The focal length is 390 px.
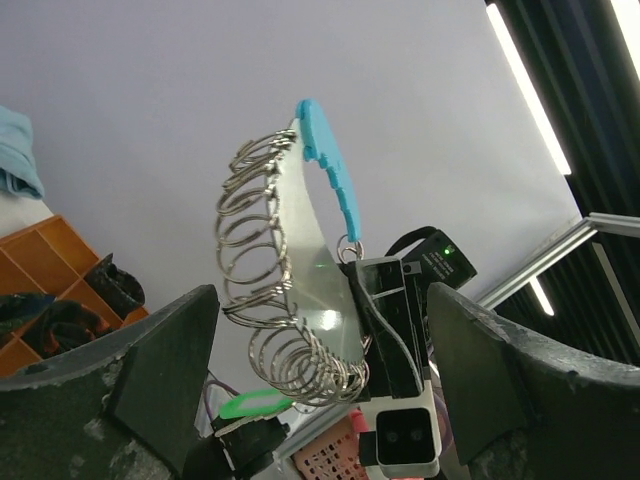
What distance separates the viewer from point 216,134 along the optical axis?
743 millimetres

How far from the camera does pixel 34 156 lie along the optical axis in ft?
2.259

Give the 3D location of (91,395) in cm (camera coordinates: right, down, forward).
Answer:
(-3.9, 2.6, 6.4)

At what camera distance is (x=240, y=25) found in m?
0.722

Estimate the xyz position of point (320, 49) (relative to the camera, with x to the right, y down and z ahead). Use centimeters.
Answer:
(-1.1, -37.1, 75.9)

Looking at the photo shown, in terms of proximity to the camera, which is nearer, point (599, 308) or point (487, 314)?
point (487, 314)

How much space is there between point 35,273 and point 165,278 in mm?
283

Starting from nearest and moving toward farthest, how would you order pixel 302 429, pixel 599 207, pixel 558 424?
pixel 558 424
pixel 302 429
pixel 599 207

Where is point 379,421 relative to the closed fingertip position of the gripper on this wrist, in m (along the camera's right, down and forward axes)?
(0.043, 0.118, 0.144)

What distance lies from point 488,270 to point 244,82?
677 millimetres

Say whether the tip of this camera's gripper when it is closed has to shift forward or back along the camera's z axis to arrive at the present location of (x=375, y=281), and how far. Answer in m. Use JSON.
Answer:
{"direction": "forward", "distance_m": 0.096}

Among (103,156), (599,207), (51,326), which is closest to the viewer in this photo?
(51,326)

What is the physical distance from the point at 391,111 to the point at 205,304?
0.759 m

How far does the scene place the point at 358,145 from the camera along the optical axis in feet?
2.636

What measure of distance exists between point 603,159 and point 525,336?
2.633m

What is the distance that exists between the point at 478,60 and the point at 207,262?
0.709m

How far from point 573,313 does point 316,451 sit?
10.702 ft

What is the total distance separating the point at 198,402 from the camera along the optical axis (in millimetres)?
116

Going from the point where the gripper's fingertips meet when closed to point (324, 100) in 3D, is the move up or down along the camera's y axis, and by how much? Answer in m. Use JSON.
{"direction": "up", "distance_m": 0.295}

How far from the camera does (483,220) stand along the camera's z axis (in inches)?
35.06

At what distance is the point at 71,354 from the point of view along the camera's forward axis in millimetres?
85

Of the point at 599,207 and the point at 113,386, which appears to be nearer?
the point at 113,386

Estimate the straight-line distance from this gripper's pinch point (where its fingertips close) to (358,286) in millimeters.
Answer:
69

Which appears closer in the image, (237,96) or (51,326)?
(51,326)

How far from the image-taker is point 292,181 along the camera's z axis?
13.5cm

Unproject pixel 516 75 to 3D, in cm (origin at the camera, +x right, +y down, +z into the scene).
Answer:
(41.9, -36.1, 85.1)

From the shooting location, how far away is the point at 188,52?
2.333 feet
